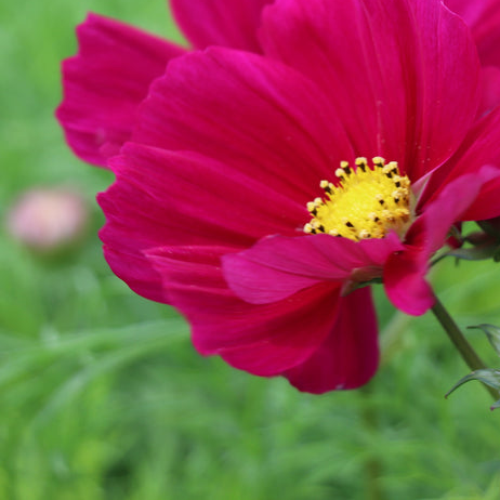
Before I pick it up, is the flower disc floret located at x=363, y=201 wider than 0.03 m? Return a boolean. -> False
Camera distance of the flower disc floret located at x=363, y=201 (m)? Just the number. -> 0.221
